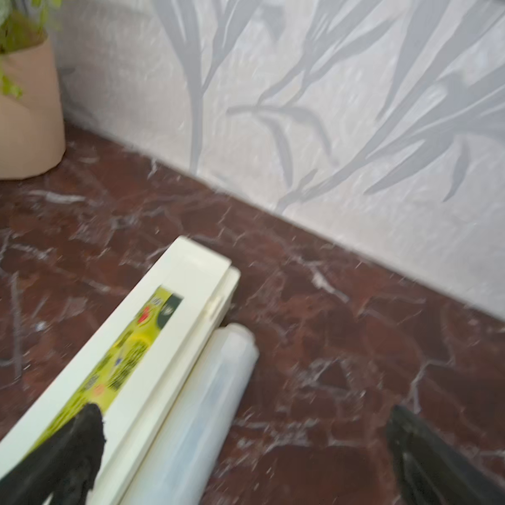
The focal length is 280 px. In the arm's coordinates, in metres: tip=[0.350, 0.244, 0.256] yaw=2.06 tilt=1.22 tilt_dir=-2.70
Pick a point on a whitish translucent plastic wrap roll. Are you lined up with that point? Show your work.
Whitish translucent plastic wrap roll: pixel (171, 477)
Spot straight below the gripper: (206, 494)
Error right in the picture ≈ -0.033 m
Error up in the picture ≈ 0.005 m
Picture right, in the arm's axes = (cos(yaw), sin(yaw)) = (cos(2.06), sin(2.06)) = (-0.470, 0.883)
Picture up, in the arm's axes = (-sin(yaw), cos(yaw)) = (-0.883, -0.470)
Move = error right * picture right + error up * picture up = -0.033 * (-0.470, 0.883) + 0.005 * (-0.883, -0.470) = (0.011, -0.031) m
Target = tip + move = (0.350, 0.244) + (0.011, -0.031) = (0.361, 0.213) m
Distance to move = sqrt(0.011^2 + (-0.031)^2) = 0.033 m
Lined up (within 0.02 m)? 0.033 >= 0.02, so no
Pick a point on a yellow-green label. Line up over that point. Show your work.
Yellow-green label: pixel (112, 370)
Spot straight below the gripper: (206, 494)
Error right in the picture ≈ -0.091 m
Error up in the picture ≈ 0.067 m
Picture right, in the arm's axes = (cos(yaw), sin(yaw)) = (cos(2.06), sin(2.06)) = (-0.470, 0.883)
Picture up, in the arm's axes = (-sin(yaw), cos(yaw)) = (-0.883, -0.470)
Move = error right * picture right + error up * picture up = -0.091 * (-0.470, 0.883) + 0.067 * (-0.883, -0.470) = (-0.016, -0.112) m
Target = tip + move = (0.350, 0.244) + (-0.016, -0.112) = (0.334, 0.132) m
Distance to move = sqrt((-0.016)^2 + (-0.112)^2) = 0.113 m
Lined up before moving (within 0.02 m)? 0.113 >= 0.02, so no
